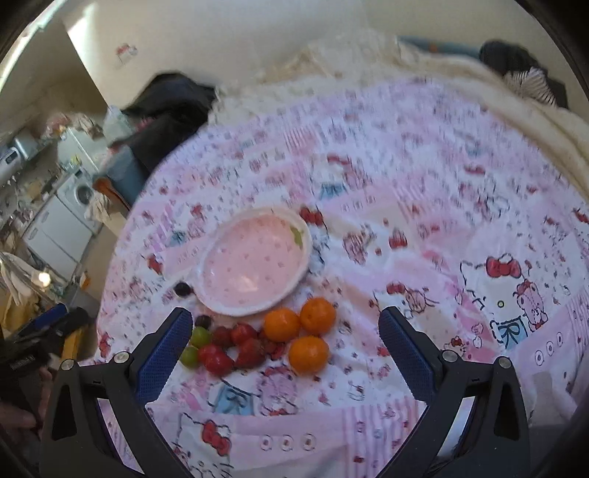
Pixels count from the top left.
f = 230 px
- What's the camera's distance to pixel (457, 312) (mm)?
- ~181 millimetres
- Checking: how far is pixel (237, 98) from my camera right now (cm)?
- ~111.2 centimetres
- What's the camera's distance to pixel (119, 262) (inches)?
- ~16.7 inches
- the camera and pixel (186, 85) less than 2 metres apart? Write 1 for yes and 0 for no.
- 1
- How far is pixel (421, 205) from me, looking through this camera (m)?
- ~0.289 metres
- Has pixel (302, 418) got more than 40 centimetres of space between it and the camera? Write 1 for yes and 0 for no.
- 0
